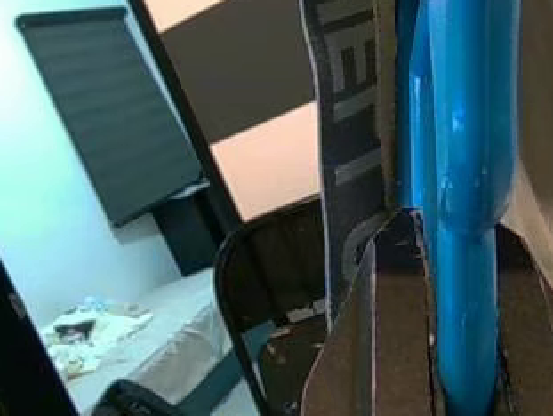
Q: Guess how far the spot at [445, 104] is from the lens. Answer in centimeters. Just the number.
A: 6.6
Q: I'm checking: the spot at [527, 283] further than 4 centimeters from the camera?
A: Yep
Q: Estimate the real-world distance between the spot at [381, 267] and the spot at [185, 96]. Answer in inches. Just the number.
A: 43.5
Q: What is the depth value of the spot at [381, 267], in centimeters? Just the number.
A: 7.9
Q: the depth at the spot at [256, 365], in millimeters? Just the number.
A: 1230
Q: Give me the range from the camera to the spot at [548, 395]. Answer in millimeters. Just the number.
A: 68
